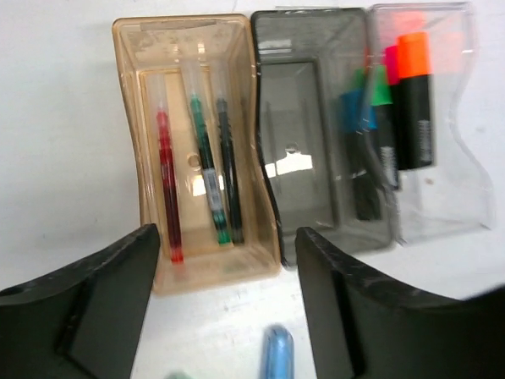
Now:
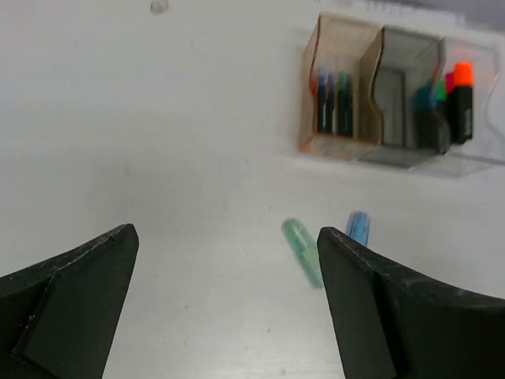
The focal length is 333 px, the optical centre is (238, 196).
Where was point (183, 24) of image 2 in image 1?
out of view
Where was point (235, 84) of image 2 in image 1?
[18, 173]
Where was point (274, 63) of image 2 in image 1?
[81, 109]
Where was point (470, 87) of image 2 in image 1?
[426, 78]
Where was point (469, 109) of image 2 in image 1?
[426, 119]
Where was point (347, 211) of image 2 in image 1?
[258, 329]
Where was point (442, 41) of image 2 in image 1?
[371, 12]
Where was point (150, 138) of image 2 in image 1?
out of view
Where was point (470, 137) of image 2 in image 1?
[431, 164]
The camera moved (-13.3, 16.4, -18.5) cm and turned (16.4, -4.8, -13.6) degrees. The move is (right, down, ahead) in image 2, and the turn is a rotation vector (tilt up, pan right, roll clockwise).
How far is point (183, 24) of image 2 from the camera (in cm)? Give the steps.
In image 1: out of view, so can't triangulate
Depth ~ 44.1 cm
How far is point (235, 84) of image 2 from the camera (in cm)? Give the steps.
In image 1: (18, 173)
Lens distortion: small
Corrected for the turn = (18, 173) rotated by (-16.4, 4.8, 13.6) degrees = (56, 221)
Parallax in x = 56 - 235 = -179 px
Pixels from centre = 56 - 238 = -182 px
Depth = (focal length * move right - pixels from centre * move ahead) / parallax = (333 * (-13.3) - (-182) * (-18.5)) / (-179) = (-4428.9 - 3367) / (-179) = -7795.9 / (-179) = 43.6 cm
